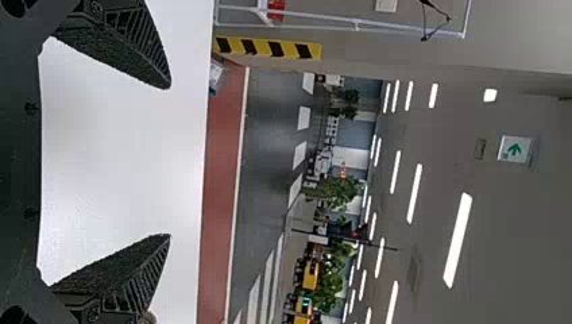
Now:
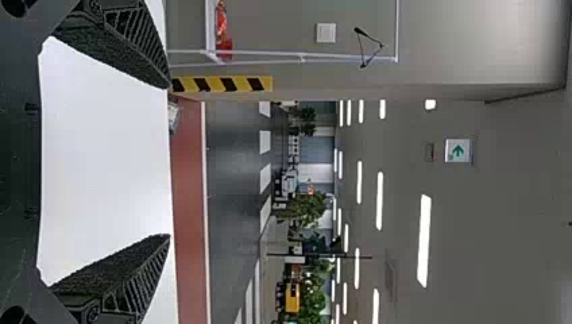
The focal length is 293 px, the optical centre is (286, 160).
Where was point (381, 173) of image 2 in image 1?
[420, 165]
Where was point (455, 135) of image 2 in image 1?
[514, 133]
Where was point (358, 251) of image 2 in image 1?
[383, 241]
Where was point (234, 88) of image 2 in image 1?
[280, 54]
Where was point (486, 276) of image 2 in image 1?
[524, 287]
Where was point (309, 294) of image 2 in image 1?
[327, 275]
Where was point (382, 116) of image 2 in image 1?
[431, 105]
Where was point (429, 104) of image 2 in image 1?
[489, 95]
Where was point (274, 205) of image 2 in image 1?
[305, 184]
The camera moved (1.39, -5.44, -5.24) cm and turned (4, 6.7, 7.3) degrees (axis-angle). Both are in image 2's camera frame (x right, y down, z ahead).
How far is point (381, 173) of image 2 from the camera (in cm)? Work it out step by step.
In image 1: (420, 165)
Lens distortion: small
With the camera's turn undone = (420, 165) rotated by (-4, -6.7, -7.3) degrees = (382, 171)
Parallax in y = 171 - 173 = -2 px, too small to triangulate
Estimated depth ≈ 629.4 cm
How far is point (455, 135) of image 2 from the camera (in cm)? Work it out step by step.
In image 1: (514, 133)
Lens distortion: small
With the camera's turn undone = (514, 133) rotated by (-4, -6.7, -7.3) degrees = (459, 131)
Parallax in x = 459 - 455 = 4 px, too small to triangulate
Estimated depth ≈ 321.0 cm
